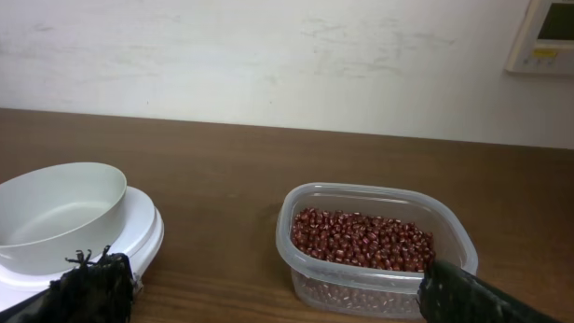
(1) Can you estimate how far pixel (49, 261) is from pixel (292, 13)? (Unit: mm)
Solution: 488 mm
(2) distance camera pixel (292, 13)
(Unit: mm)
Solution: 527 mm
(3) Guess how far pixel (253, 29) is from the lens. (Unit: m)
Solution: 0.545 m
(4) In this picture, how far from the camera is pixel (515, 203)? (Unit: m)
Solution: 0.431 m
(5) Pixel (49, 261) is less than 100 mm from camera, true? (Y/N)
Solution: N
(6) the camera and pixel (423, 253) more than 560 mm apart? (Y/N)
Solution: N
